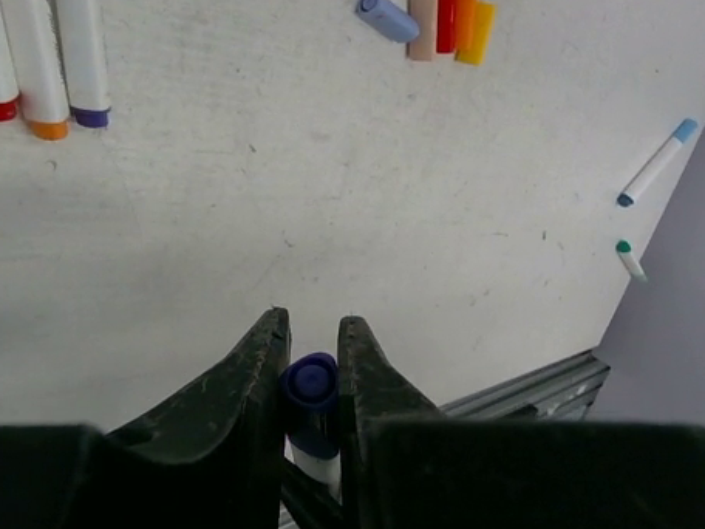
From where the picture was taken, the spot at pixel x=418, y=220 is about 36 cm away.
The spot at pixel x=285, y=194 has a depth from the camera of 28 cm.
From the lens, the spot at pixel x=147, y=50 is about 20 cm away.
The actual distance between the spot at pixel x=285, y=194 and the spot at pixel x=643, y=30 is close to 34 cm.
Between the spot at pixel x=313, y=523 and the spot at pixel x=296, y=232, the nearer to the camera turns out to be the spot at pixel x=313, y=523.
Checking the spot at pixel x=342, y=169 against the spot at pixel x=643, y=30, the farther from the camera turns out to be the spot at pixel x=643, y=30.
